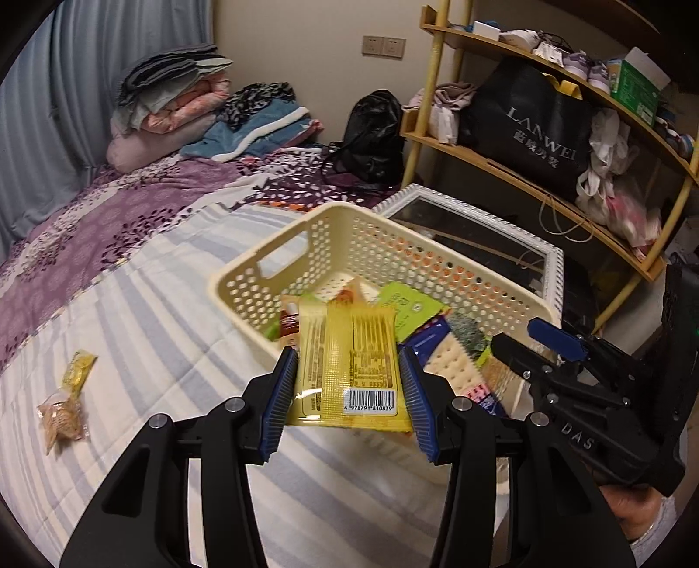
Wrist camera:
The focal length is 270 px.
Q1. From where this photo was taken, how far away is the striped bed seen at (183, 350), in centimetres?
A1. ~27.1 centimetres.

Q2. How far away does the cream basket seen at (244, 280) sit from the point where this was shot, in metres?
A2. ~0.242 metres.

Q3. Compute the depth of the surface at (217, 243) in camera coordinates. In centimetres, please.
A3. ~43.8 centimetres.

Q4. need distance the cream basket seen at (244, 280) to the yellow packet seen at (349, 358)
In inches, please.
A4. ~6.5 inches.

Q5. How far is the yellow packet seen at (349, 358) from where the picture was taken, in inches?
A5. ~4.5 inches.

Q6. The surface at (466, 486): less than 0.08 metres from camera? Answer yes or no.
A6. Yes.

